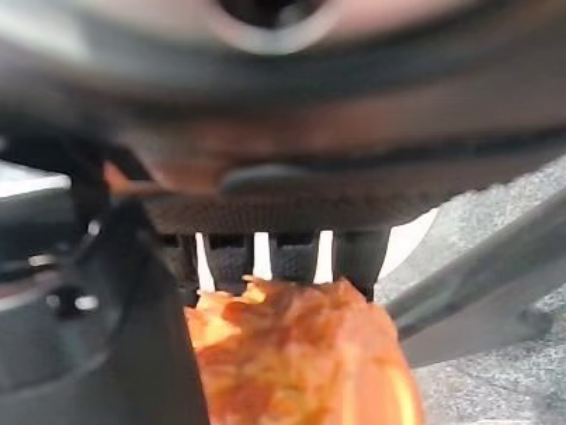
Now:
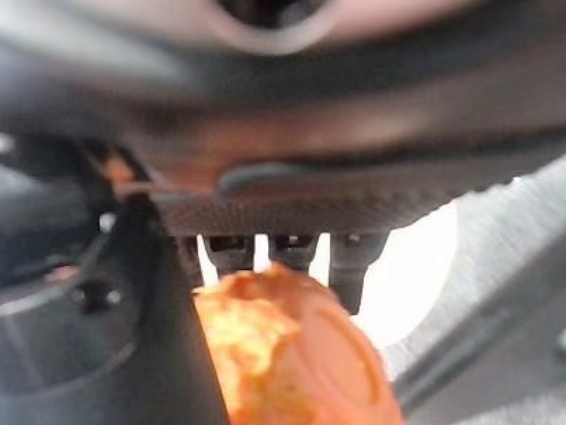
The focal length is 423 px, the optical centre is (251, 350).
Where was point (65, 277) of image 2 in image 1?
moved
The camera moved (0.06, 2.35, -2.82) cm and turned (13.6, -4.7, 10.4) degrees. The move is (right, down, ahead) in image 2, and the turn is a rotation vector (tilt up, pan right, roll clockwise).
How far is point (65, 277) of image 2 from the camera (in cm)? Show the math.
Same point in image 1: it moved, so can't triangulate
Depth ≈ 4.7 cm
